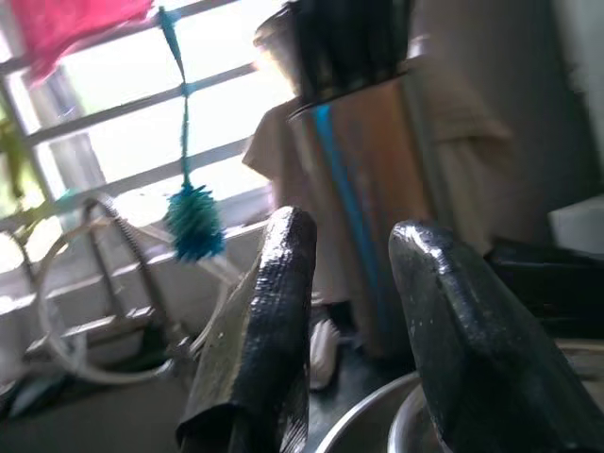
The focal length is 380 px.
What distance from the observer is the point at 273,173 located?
16.25 inches

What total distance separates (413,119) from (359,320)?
18.5 centimetres

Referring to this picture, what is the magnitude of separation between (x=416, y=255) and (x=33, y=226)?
60.3 cm

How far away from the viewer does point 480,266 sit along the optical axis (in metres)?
0.07

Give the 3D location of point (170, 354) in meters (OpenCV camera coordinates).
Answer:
(-0.140, 0.139, 0.393)

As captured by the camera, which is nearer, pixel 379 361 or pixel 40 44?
pixel 379 361

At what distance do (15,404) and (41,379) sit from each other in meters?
0.04

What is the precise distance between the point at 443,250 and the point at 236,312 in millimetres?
41

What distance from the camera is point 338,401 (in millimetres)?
291

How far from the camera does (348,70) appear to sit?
1.017ft

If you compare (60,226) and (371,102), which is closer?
(371,102)

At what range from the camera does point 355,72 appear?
30.8 cm

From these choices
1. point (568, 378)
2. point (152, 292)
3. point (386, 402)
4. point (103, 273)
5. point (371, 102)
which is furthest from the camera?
point (103, 273)

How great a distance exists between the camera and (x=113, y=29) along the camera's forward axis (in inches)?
22.35

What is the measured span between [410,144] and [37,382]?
1.917 ft

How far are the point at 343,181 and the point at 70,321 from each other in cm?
47.1

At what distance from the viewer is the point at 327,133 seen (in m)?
0.32

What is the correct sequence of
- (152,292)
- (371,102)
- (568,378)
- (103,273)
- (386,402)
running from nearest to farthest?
(568,378) < (386,402) < (371,102) < (152,292) < (103,273)

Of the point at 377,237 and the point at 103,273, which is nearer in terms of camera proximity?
the point at 377,237

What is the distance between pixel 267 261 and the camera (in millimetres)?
72

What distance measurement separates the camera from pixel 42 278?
51.5cm

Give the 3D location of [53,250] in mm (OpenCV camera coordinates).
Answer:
(-348, 40, 519)

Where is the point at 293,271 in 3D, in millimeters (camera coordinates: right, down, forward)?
(-2, 9, 69)
